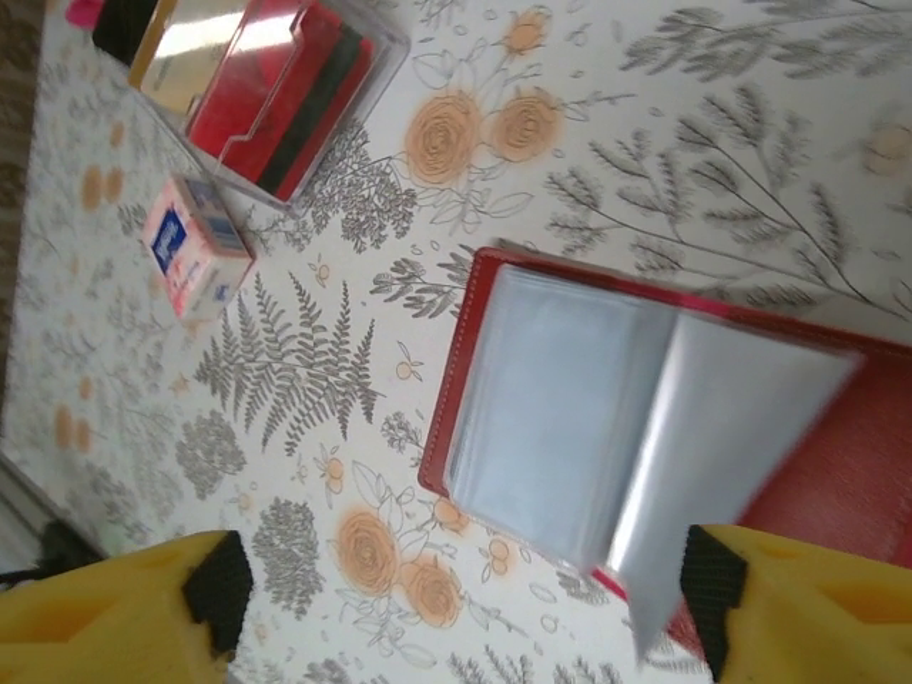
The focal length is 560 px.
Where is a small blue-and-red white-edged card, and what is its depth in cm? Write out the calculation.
Pixel: (191, 250)
Edge pixels: (162, 189), (223, 302)
Size in the image = √((223 − 162)² + (302 − 189)²) = 128 px
Actual size ≈ 7.6 cm
Distance from the camera = focal length × actual size / size in the image = 560 × 7.6 / 128 = 33.2 cm
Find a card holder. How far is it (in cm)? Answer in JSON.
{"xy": [570, 413], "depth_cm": 19.5}
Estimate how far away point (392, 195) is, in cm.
26.1
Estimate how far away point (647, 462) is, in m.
0.181
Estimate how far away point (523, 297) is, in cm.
20.4
